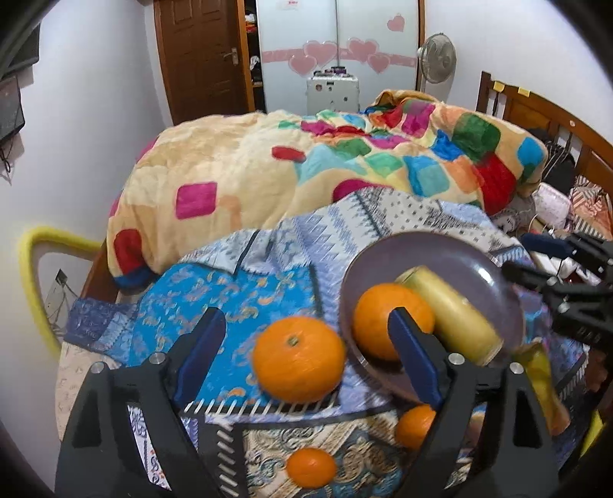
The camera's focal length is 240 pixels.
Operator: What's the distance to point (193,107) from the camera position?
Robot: About 76.6 inches
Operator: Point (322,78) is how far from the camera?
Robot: About 50.3 inches
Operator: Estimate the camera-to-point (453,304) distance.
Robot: About 6.4 inches
